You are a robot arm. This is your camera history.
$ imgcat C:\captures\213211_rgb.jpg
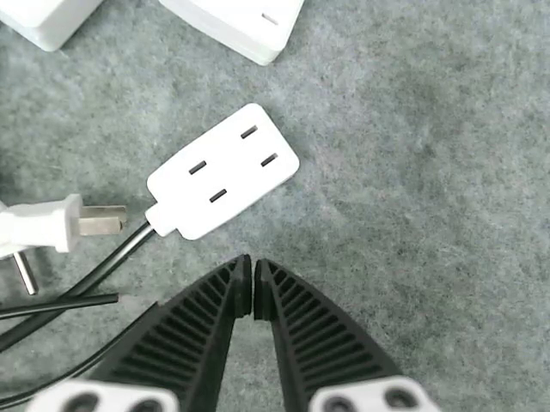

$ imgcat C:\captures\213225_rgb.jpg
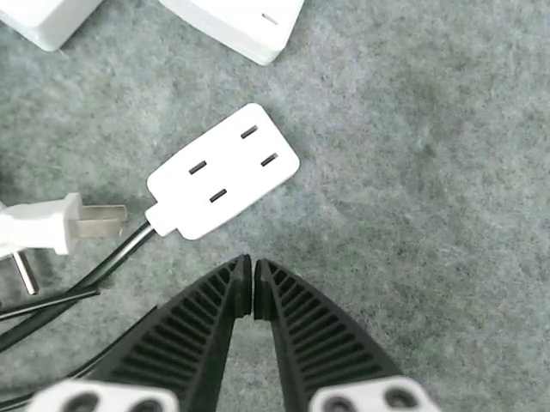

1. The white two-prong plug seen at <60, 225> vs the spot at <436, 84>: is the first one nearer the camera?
Yes
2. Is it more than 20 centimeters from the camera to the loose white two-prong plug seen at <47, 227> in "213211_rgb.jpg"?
No
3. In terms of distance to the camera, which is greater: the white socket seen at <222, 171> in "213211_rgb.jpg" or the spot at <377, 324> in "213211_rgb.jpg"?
spot at <377, 324> in "213211_rgb.jpg"
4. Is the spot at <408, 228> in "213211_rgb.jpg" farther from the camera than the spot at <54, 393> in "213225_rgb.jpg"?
Yes
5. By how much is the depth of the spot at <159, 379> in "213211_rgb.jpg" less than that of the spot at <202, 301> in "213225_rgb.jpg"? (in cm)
2.6
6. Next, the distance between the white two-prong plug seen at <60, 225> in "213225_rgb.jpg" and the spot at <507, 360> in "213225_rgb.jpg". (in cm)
18.5
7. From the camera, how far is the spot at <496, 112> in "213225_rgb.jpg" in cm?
17.6
